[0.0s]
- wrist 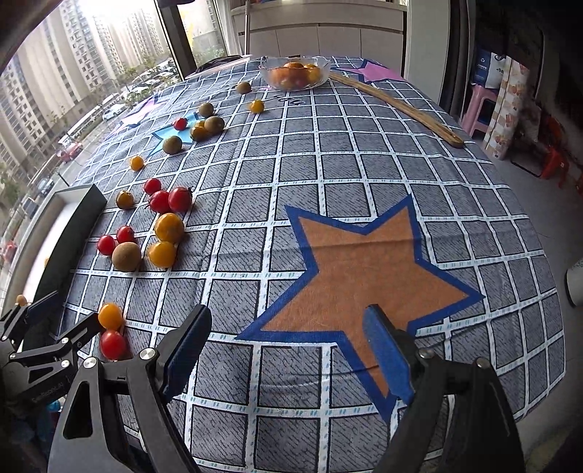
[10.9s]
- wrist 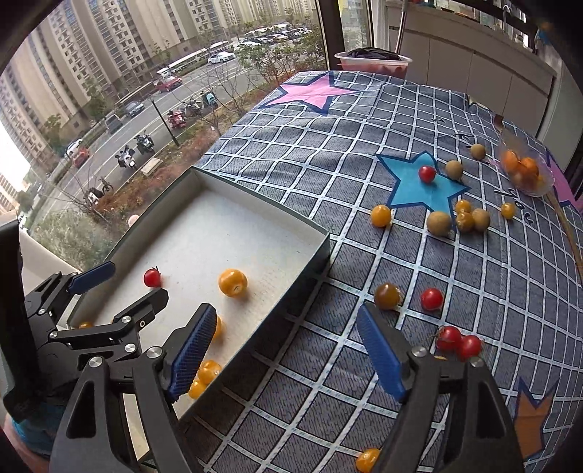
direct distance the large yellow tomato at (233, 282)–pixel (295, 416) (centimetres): 12
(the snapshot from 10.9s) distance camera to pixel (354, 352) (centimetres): 15
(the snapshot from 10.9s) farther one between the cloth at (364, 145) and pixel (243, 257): cloth at (364, 145)
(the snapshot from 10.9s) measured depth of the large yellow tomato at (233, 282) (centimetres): 18
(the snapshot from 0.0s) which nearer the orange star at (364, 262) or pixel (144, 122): orange star at (364, 262)
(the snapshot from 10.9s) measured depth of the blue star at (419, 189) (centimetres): 22
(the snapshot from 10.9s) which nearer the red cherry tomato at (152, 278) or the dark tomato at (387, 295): dark tomato
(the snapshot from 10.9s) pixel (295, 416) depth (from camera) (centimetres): 14
